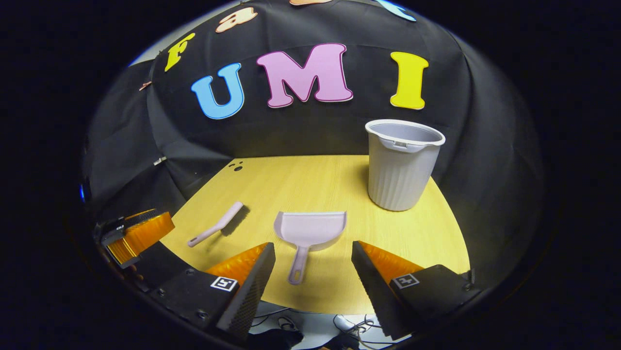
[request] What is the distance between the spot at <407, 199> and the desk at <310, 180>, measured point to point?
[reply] About 36.4 cm, straight-line.
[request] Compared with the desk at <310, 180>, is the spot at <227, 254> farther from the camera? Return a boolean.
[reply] False
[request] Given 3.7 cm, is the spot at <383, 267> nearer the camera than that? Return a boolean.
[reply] False
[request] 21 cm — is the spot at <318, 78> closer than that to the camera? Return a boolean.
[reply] False
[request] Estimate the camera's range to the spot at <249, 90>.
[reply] It's 51.3 cm away.
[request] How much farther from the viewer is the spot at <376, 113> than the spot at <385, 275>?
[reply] About 44.9 cm further away.
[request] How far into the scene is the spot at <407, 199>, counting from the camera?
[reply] That's 37.1 cm.
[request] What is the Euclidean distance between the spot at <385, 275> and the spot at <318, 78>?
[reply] Best guess: 61.7 cm.
